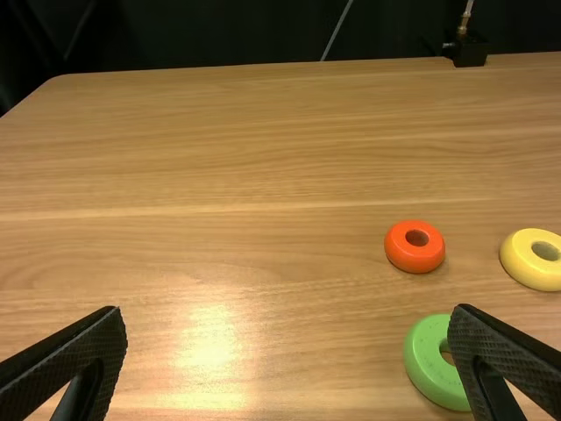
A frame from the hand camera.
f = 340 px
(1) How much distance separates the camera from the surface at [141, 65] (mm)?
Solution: 641 mm
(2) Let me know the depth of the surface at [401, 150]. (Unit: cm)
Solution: 37.0 cm
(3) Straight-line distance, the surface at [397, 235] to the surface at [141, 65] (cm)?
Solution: 59.8 cm
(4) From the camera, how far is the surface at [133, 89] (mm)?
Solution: 521 mm
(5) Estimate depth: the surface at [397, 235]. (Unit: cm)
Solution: 25.5 cm
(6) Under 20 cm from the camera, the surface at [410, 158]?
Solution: no
